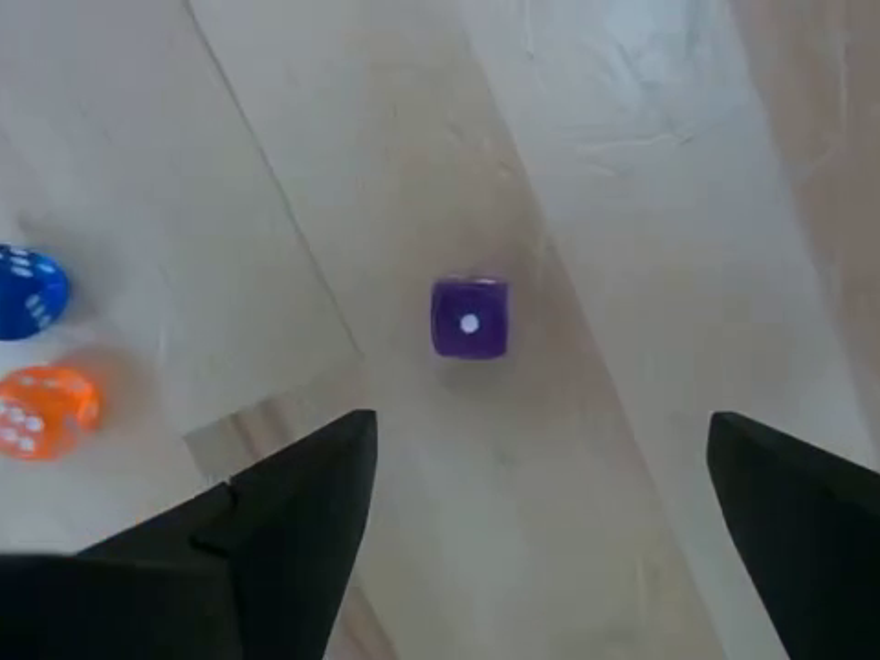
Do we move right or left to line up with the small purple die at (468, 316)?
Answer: Pretty sure it's left.
